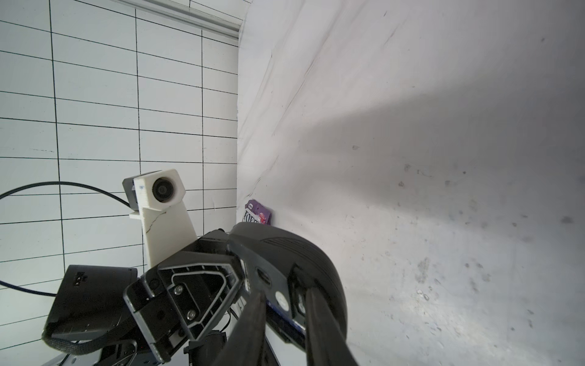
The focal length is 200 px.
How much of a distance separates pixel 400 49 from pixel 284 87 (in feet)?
0.728

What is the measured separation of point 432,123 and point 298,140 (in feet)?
0.632

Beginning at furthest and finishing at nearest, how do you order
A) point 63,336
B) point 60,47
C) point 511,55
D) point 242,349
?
point 60,47 → point 63,336 → point 511,55 → point 242,349

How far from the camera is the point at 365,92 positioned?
20.3 cm

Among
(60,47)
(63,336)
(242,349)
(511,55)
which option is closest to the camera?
(242,349)

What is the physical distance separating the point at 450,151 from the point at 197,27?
2.410ft

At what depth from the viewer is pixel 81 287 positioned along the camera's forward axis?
0.542 feet

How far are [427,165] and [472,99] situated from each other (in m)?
0.045

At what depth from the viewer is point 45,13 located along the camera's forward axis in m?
0.480

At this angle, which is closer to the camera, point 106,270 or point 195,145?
point 106,270

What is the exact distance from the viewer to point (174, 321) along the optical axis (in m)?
0.143

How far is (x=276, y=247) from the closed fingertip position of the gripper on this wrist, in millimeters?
22

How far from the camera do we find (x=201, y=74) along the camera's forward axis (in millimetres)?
632

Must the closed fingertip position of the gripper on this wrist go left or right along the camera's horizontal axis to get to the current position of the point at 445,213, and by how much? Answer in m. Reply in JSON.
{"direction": "right", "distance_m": 0.111}

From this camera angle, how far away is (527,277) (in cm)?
10.8

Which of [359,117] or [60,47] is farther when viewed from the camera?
[60,47]

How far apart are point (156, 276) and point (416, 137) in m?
0.213

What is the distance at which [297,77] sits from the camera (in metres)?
0.321

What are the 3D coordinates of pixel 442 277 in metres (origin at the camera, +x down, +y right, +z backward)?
(0.062, 0.111, -0.143)

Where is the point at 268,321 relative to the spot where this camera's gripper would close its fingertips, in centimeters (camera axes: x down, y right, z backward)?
(2.2, -1.0, -2.0)

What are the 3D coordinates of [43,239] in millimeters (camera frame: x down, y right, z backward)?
(133, -609, -516)

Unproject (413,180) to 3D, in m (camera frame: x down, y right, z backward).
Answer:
(-0.002, 0.102, -0.161)

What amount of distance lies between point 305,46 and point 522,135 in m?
0.268

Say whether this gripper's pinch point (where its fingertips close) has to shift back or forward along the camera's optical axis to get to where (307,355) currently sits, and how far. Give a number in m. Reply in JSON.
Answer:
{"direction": "back", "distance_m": 0.026}

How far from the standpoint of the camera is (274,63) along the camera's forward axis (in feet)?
1.299

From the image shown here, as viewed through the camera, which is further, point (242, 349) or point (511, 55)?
point (511, 55)

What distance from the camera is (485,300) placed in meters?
0.123
